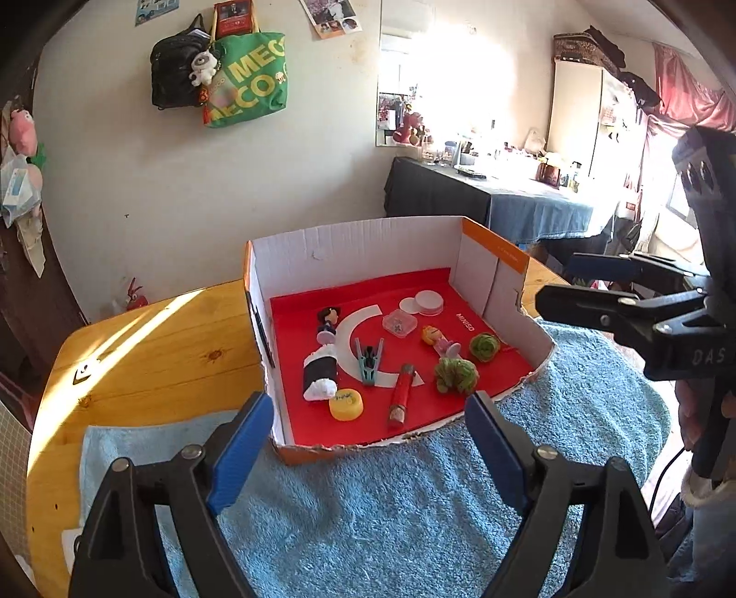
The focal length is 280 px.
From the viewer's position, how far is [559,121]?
48.02 inches

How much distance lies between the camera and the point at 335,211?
51.17 inches

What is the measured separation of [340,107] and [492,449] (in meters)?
1.329

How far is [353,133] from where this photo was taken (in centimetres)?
108.0

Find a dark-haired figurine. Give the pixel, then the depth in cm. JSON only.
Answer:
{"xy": [328, 324], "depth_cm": 30.9}

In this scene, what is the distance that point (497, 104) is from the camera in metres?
1.153

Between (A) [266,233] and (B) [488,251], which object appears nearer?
(B) [488,251]

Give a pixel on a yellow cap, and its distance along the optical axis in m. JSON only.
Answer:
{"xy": [347, 405], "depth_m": 0.233}

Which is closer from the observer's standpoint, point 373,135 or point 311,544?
point 311,544

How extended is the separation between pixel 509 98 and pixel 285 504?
197.6 centimetres

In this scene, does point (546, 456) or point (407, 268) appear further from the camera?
point (407, 268)

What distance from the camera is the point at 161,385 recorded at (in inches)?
10.19

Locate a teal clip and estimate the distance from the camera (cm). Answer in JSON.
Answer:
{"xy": [370, 361], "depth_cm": 28.3}

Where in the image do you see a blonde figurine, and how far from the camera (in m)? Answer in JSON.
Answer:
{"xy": [437, 341], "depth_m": 0.305}

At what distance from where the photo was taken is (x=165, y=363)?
0.936 ft

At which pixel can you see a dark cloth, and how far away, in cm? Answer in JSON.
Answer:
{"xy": [483, 193], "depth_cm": 78.1}

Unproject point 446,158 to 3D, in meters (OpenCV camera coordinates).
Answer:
(0.354, -0.735, 1.108)

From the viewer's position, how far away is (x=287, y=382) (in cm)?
27.0

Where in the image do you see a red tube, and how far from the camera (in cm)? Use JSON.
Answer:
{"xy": [403, 391], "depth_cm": 24.6}

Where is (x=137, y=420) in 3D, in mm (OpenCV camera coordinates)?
(-255, 111, 218)

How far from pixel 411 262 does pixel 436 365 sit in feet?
0.524

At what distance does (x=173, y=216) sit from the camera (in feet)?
3.191

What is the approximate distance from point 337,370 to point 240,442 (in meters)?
0.205
